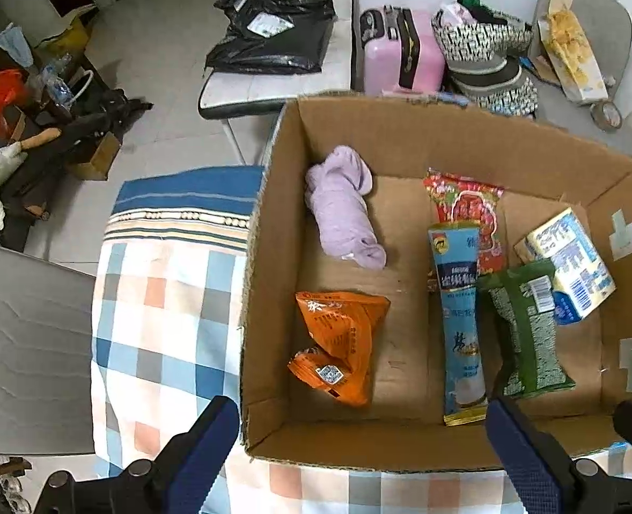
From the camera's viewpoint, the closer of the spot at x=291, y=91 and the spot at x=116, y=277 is the spot at x=116, y=277.
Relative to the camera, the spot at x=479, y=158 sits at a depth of 259 millimetres.
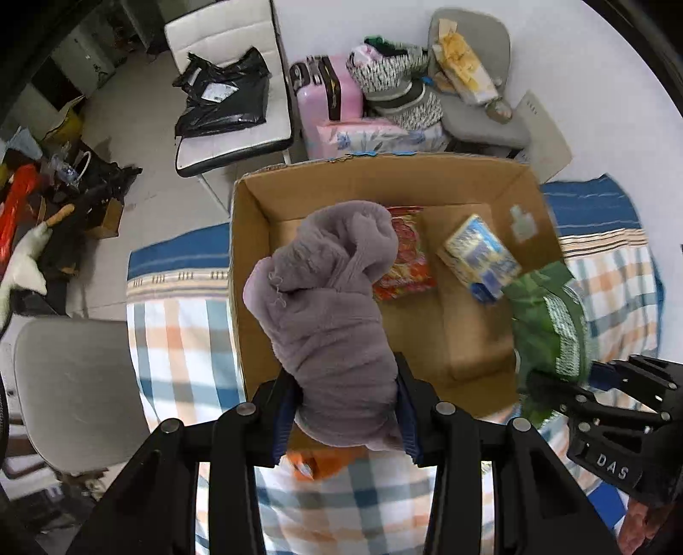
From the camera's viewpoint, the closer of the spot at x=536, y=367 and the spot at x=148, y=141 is the spot at x=536, y=367.
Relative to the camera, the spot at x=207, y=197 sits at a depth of 1090 millimetres.
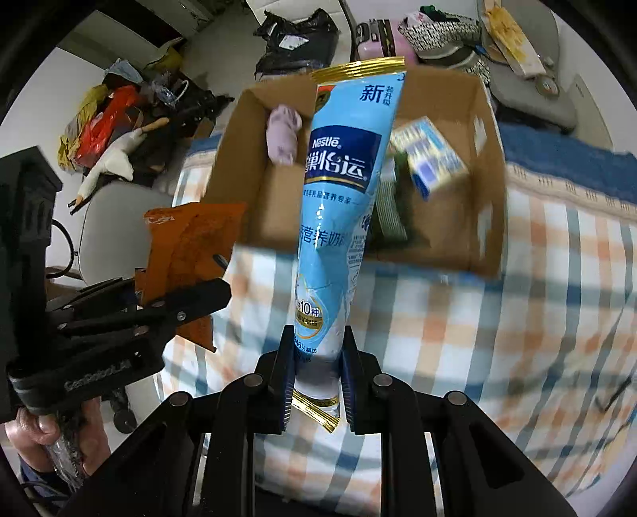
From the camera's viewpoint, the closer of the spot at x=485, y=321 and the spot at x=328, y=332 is the spot at x=328, y=332.
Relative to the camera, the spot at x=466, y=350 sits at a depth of 243 millimetres.
